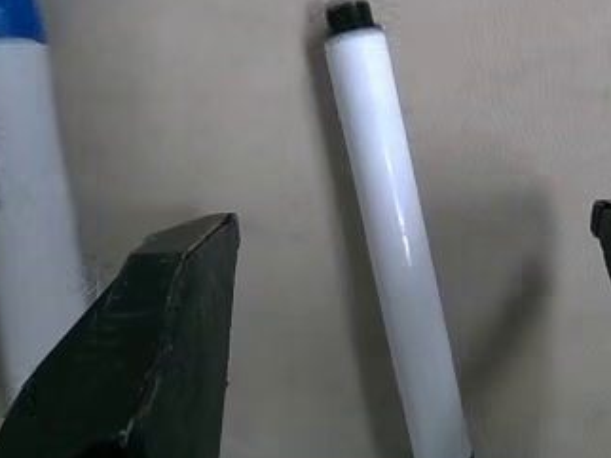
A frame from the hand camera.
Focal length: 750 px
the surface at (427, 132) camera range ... 4.6 in
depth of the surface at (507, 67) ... 4.6 in
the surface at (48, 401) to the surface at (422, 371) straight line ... 2.3 in
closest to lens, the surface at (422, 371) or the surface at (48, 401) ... the surface at (48, 401)
